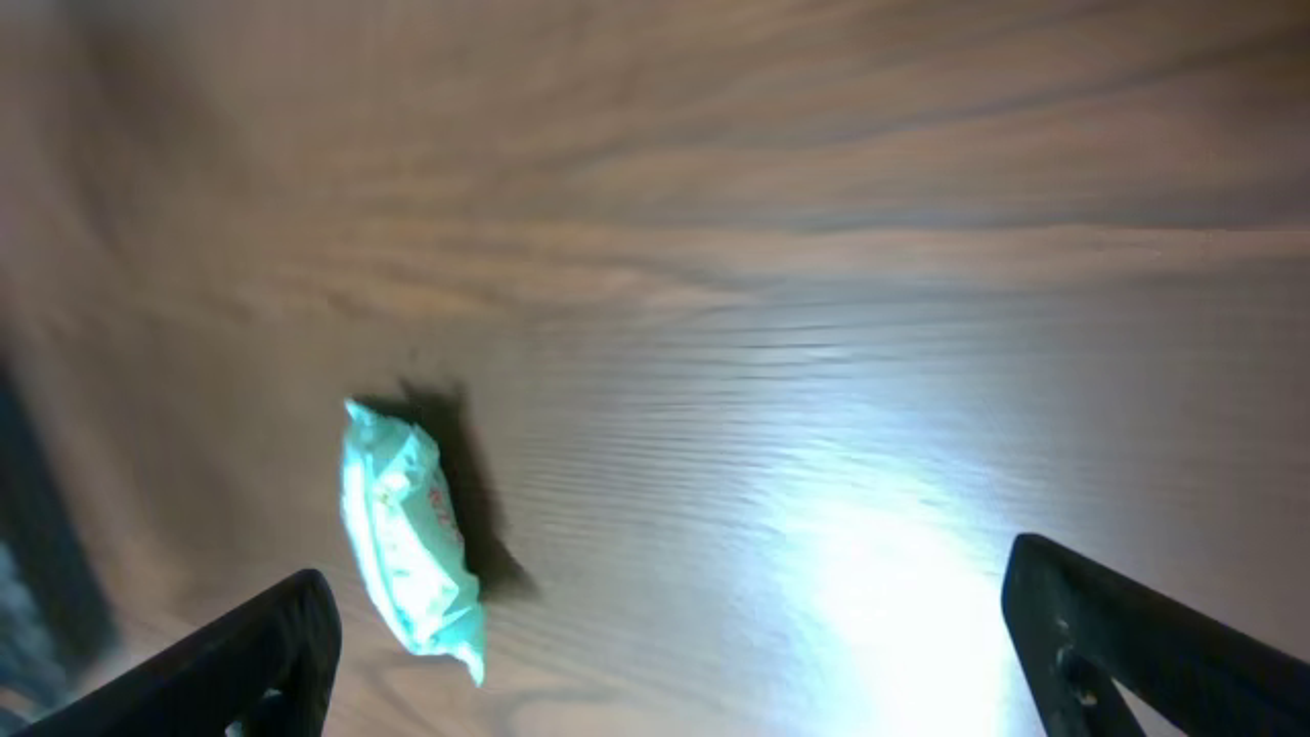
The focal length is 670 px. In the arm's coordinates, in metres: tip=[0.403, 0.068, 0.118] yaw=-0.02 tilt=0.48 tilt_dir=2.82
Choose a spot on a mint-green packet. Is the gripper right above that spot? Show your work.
Mint-green packet: at (398, 512)
Going straight down, the gripper lands at: (841, 370)
Gap right in the picture ≈ -0.167 m
Gap up in the picture ≈ -0.078 m
Picture right, in the arm's axes = (cos(yaw), sin(yaw)) = (cos(-0.02), sin(-0.02)) = (1.000, -0.020)
Picture up, in the arm's axes = (-sin(yaw), cos(yaw)) = (0.020, 1.000)
Move = gap right × picture right + gap up × picture up = -0.167 × (1.000, -0.020) + (-0.078) × (0.020, 1.000) = (-0.169, -0.075) m
Target = tip + move = (0.403, 0.068) + (-0.169, -0.075) = (0.234, -0.007) m
Length of the move = √((-0.169)² + (-0.075)²) = 0.185 m
Lined up (within 0.02 m)? 0.185 ≥ 0.02, so no
